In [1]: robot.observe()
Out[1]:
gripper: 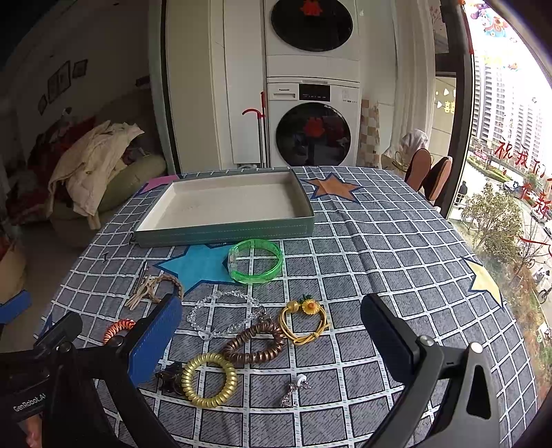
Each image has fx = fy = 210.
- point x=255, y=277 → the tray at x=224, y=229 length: 9.5 cm
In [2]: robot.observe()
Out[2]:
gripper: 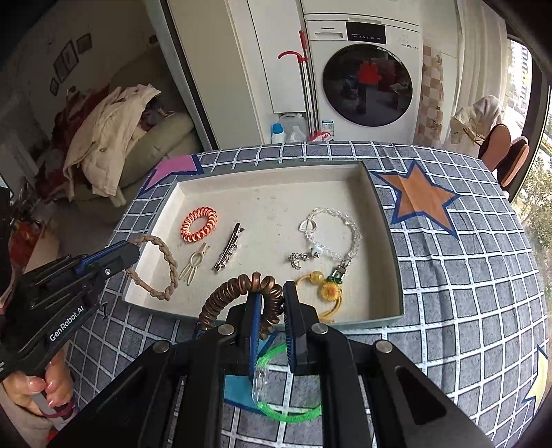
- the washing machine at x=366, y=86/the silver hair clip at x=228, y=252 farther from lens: The washing machine
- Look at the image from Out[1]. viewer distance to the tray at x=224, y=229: 30.5 cm
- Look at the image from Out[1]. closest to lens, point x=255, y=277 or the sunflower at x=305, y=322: The sunflower at x=305, y=322
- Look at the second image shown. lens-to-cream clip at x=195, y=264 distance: 24.6 cm
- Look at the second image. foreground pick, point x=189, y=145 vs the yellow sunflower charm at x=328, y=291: The yellow sunflower charm at x=328, y=291
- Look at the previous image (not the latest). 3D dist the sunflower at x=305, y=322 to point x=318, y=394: 8.1 cm
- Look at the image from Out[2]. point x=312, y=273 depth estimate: 20.3 cm
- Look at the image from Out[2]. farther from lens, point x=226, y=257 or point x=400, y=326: Point x=226, y=257
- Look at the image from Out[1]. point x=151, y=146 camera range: 114.3 cm
